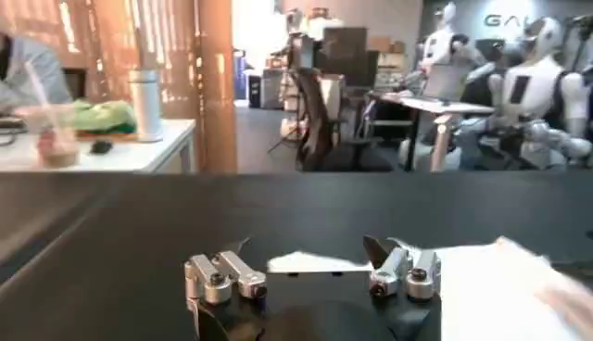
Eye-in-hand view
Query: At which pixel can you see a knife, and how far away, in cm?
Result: Not in view.
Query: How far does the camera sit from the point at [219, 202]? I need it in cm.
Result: 51.1 cm.
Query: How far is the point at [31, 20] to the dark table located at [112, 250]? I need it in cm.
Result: 216.2 cm.
